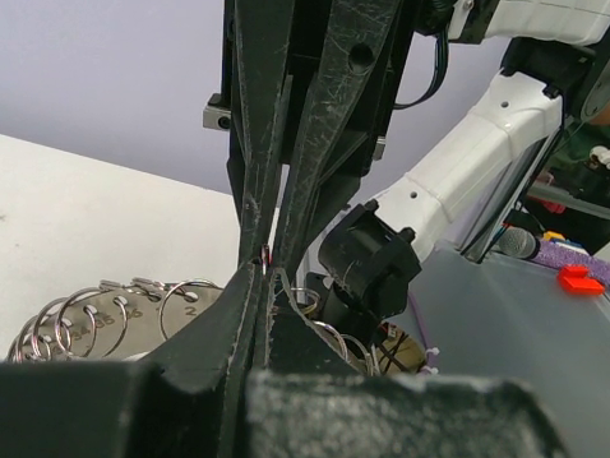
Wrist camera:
Of the point at (148,59) and the point at (1,274), the one farther from the camera is the point at (148,59).
Of the pair the point at (550,12) and the point at (221,194), the one farther out is the point at (221,194).
Relative to the camera, the point at (463,348) sits at a depth of 23.9 inches.
The segment joining the point at (550,12) and the point at (463,348) has a length of 15.1 inches.
The distance between the lens and the point at (160,65) is 26.6 inches.
